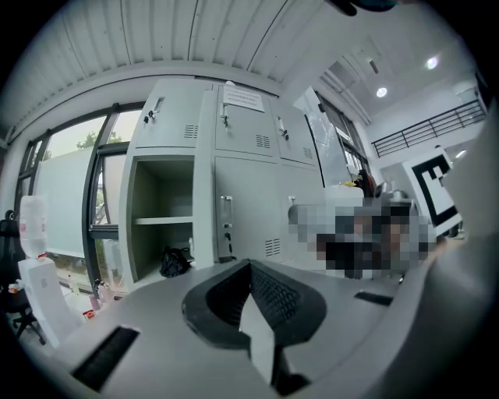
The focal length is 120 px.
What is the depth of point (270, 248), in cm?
42.7
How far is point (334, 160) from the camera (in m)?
0.77
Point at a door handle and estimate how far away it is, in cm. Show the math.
Pixel: (228, 224)
Opposite edges: (226, 195), (226, 227)
Size in pixels = 227 − 195 = 32 px
Actual size ≈ 10.8 cm
Distance = focal length × actual size / size in pixels = 120 × 10.8 / 32 = 40.5 cm
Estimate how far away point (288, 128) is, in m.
0.57
